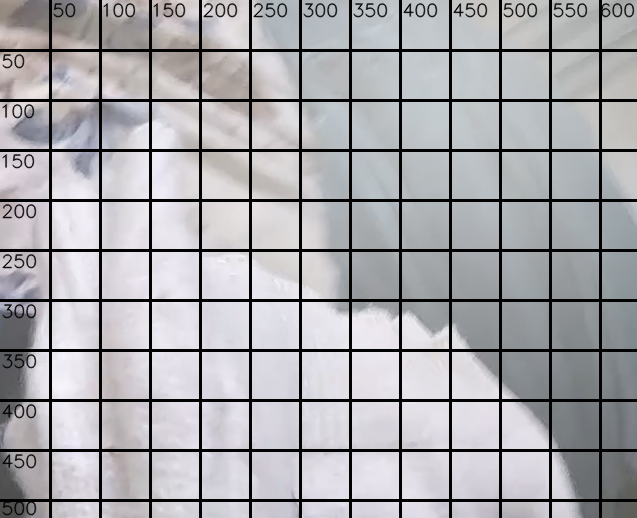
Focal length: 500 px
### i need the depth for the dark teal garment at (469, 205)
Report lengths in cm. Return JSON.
{"answer_cm": 46.2}

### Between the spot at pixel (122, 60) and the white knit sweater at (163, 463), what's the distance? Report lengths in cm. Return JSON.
{"answer_cm": 35.4}

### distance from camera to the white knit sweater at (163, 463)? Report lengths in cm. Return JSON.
{"answer_cm": 6.6}

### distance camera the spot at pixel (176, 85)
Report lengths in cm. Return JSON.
{"answer_cm": 37.3}

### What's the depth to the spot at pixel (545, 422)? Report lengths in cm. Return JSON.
{"answer_cm": 39.1}

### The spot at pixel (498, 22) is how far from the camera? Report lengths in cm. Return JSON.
{"answer_cm": 108.5}

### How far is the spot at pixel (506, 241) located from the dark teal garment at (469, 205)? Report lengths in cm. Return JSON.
{"answer_cm": 4.8}

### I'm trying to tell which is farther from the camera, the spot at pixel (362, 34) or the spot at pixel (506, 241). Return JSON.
{"answer": "spot at pixel (362, 34)"}

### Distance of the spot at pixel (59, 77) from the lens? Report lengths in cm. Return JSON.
{"answer_cm": 28.7}

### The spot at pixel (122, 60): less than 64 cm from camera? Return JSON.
{"answer": true}

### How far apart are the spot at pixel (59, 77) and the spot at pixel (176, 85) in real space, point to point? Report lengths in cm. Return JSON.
{"answer_cm": 10.4}

